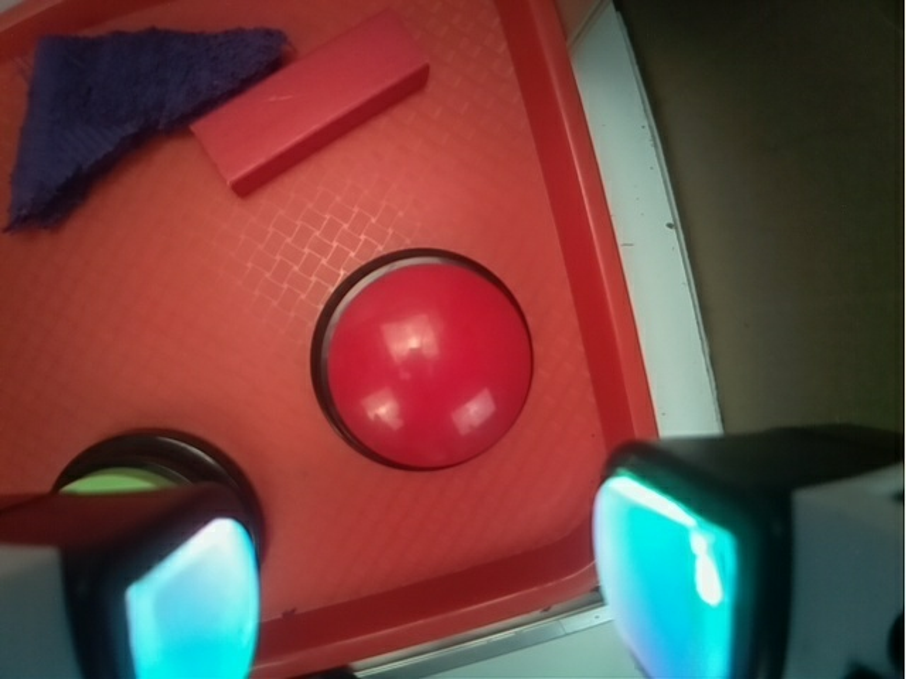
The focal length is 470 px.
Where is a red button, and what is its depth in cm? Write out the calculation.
Position in the image: (426, 345)
Edge pixels: (351, 289), (500, 438)
Apparent size = sqrt((500 - 351)^2 + (438 - 289)^2) = 211 px
True size: about 7.4 cm
Distance = focal length * true size / apparent size = 470 * 7.4 / 211 = 16.5 cm
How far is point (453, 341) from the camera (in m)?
0.156
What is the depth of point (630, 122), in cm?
21.0
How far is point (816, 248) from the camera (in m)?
0.155
